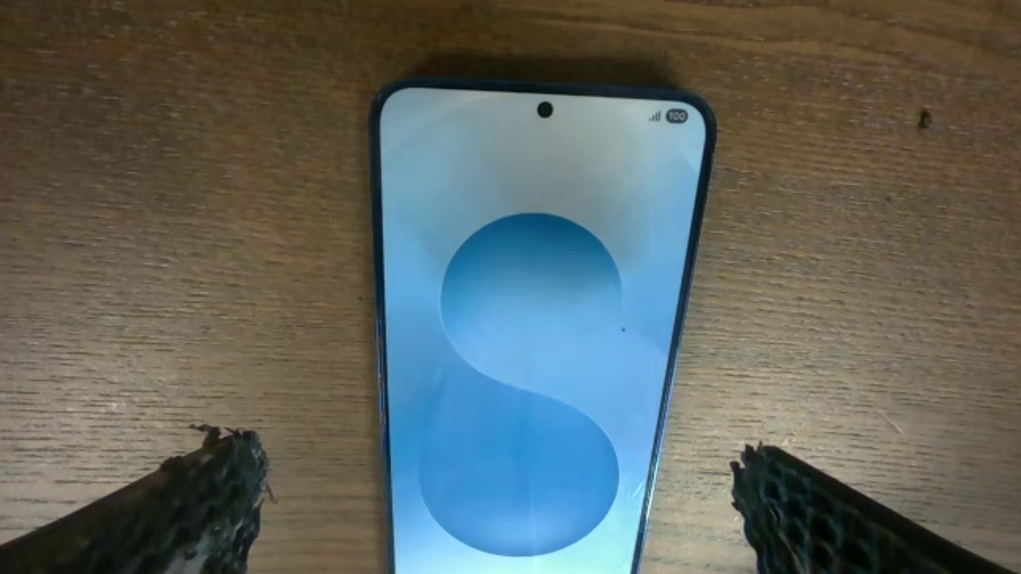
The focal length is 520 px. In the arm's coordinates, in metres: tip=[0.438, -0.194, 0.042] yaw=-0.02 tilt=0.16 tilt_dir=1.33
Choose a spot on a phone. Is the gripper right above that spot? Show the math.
Phone: at (540, 180)
Spot straight below the gripper: (502, 371)
Error right in the image ≈ 0.009 m
Error up in the image ≈ 0.049 m
Image right, in the arm's axes = (cos(yaw), sin(yaw)) = (cos(-0.02), sin(-0.02)) = (1.000, -0.020)
Image up, in the arm's axes = (-sin(yaw), cos(yaw)) = (0.020, 1.000)
Move = error right × image right + error up × image up = 0.009 × (1.000, -0.020) + 0.049 × (0.020, 1.000) = (0.010, 0.049) m
Target = tip + move = (0.438, -0.194) + (0.010, 0.049) = (0.448, -0.145) m
Length of the move = √(0.010² + 0.049²) = 0.050 m
Lined up (within 0.02 m)? 0.050 ≥ 0.02, so no
